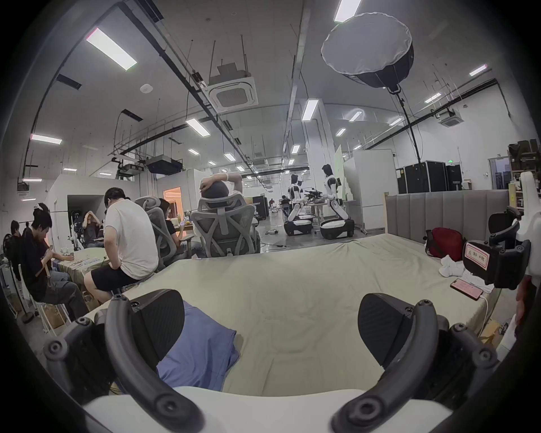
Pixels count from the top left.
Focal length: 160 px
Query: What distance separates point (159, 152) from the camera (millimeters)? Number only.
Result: 5960
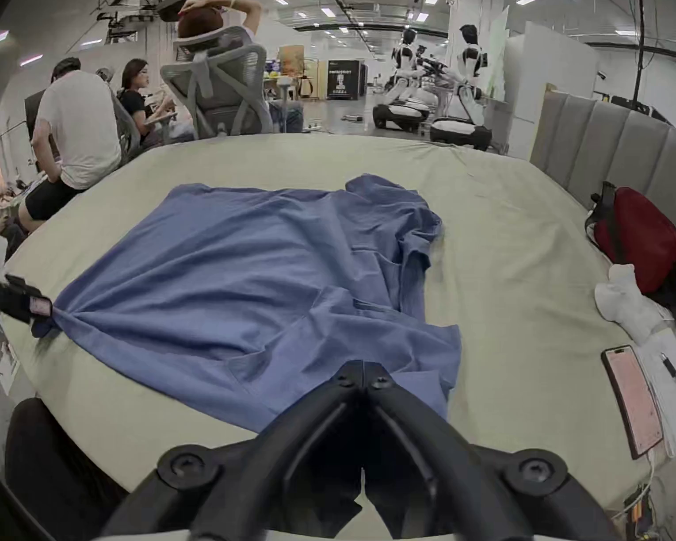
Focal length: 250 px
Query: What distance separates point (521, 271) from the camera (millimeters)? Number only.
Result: 321
